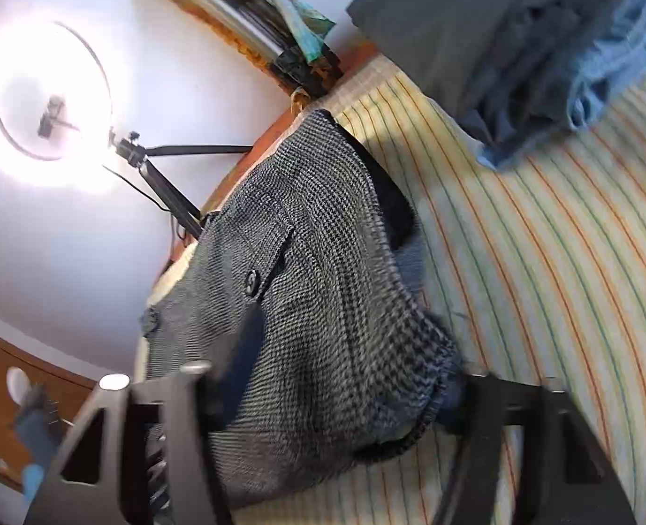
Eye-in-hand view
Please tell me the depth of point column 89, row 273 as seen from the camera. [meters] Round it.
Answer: 0.57 meters
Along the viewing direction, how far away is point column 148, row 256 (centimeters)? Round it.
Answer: 54 centimeters
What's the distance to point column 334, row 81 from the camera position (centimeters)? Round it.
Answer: 29 centimeters
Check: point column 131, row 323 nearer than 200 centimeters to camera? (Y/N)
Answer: Y
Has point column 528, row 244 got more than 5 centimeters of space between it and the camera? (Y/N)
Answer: Y
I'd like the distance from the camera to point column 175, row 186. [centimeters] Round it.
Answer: 42 centimeters
